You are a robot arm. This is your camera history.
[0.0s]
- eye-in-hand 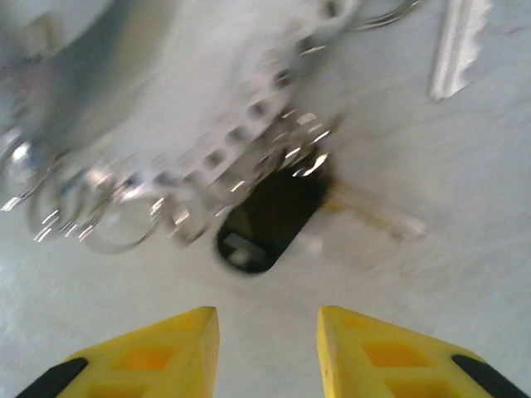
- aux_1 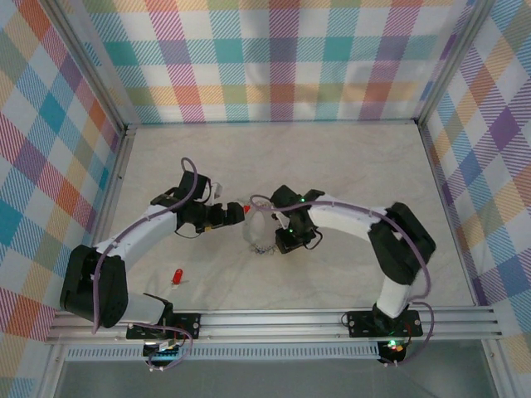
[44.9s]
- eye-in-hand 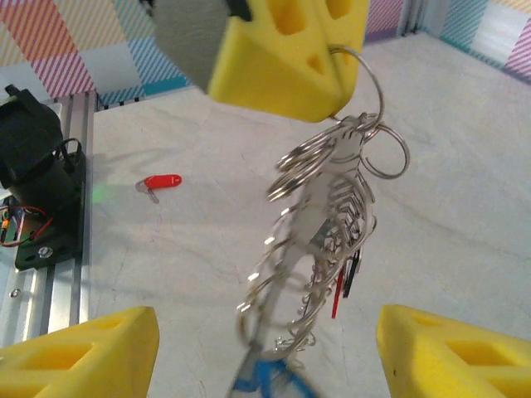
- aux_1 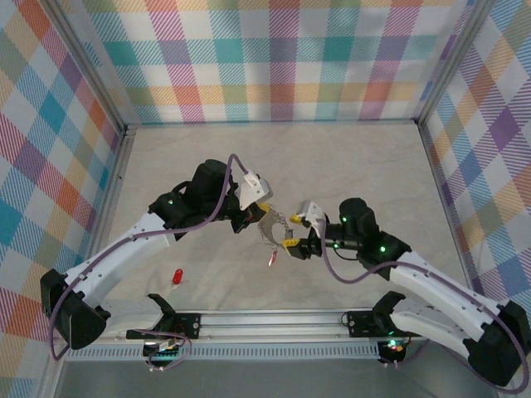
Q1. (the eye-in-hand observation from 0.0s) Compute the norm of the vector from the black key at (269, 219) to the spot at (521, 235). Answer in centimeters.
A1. It comes to 7.3 centimetres.

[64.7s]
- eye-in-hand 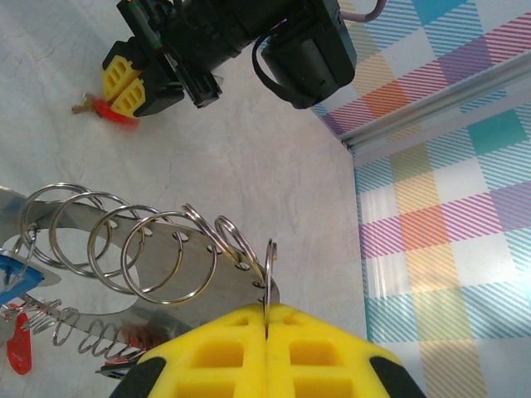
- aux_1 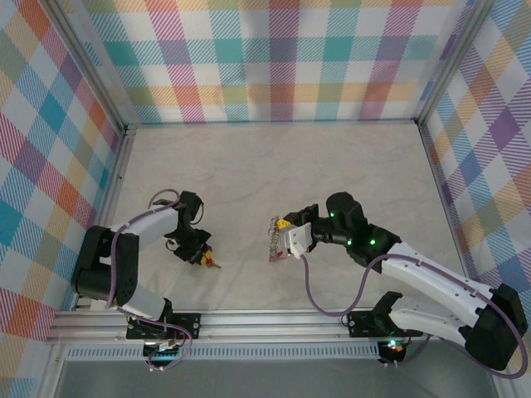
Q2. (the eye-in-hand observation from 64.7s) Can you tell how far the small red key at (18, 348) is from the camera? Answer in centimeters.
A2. Approximately 21.2 centimetres.

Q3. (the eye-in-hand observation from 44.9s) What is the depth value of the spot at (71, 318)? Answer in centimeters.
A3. It's roughly 32.0 centimetres from the lens.

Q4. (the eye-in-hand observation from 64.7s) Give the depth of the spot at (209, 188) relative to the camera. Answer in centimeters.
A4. It's roughly 40.1 centimetres from the lens.

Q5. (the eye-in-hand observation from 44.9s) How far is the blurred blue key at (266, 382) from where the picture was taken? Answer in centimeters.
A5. Roughly 26.7 centimetres.

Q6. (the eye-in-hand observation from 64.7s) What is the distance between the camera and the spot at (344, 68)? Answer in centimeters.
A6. It's roughly 27.4 centimetres from the lens.

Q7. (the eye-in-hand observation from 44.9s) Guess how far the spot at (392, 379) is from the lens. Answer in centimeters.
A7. Looks like 8.4 centimetres.

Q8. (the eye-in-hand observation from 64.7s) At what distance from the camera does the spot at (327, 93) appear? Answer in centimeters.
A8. Close to 28.5 centimetres.

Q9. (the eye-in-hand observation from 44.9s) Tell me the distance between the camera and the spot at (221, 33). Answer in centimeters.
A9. It's 8.1 centimetres away.

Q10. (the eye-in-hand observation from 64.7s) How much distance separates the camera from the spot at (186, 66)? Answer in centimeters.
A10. I'd estimate 26.7 centimetres.

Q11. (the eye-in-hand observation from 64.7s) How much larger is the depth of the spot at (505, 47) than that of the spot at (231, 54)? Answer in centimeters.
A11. The spot at (505, 47) is 38.3 centimetres farther back.

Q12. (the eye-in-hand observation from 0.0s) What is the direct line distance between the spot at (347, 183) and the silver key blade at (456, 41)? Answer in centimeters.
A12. I'd say 4.4 centimetres.

